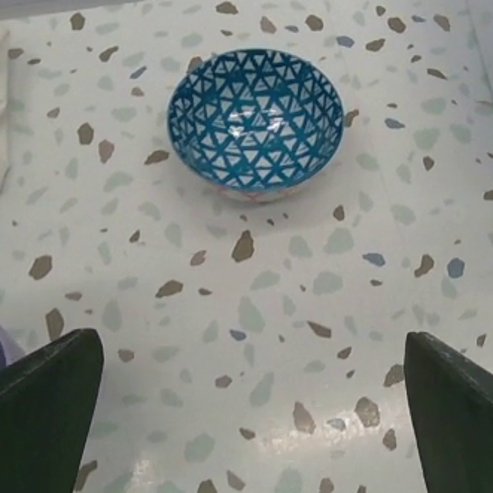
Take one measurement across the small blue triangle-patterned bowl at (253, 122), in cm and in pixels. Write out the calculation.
Real size ≈ 11.8 cm
Edges: (167, 122), (344, 122)
Apparent size = 344 - 167 = 177 px
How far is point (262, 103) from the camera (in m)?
0.435
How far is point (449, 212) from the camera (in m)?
0.423
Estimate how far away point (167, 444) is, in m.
0.352
